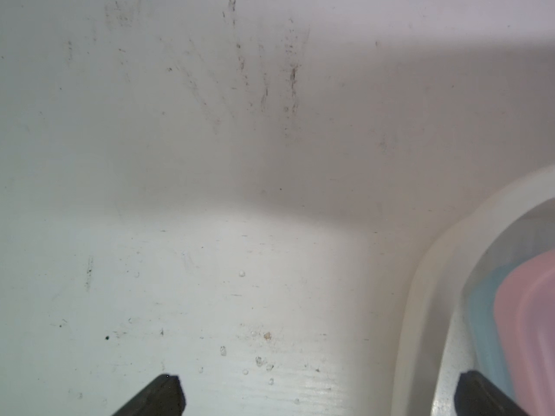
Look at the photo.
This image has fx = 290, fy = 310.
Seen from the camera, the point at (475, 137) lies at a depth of 15.1 cm.
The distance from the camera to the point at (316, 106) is 16.5 cm.
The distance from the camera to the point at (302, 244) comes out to 16.7 cm.
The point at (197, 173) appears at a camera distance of 17.5 cm.
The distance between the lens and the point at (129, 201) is 18.1 cm.
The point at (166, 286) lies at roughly 17.9 cm from the camera.
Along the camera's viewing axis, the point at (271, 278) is 17.0 cm out.
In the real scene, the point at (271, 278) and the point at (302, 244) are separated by 2.6 cm, point to point.
